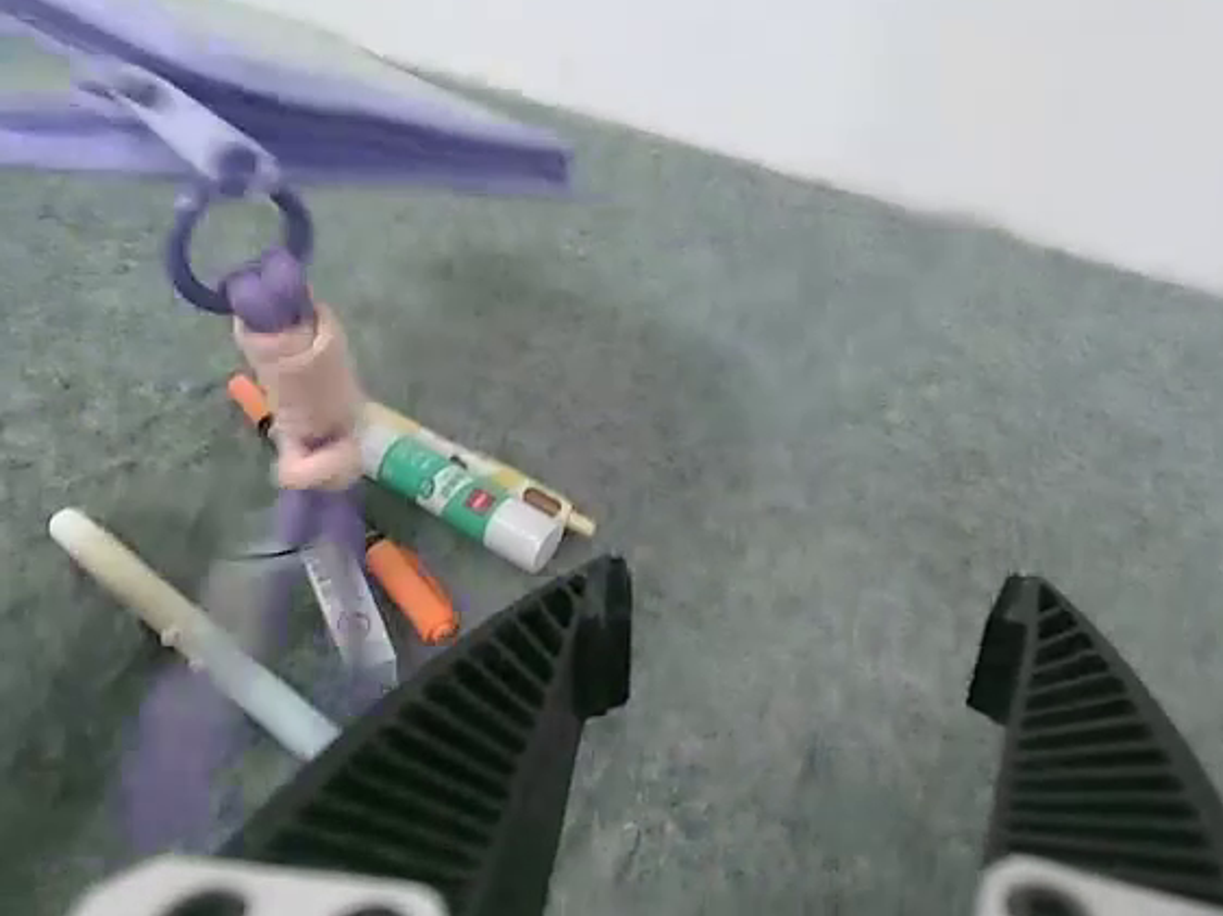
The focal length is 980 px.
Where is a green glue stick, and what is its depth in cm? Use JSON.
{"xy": [408, 466], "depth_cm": 35.1}
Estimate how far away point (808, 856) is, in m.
0.297
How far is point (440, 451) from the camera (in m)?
0.369
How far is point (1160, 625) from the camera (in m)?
0.385
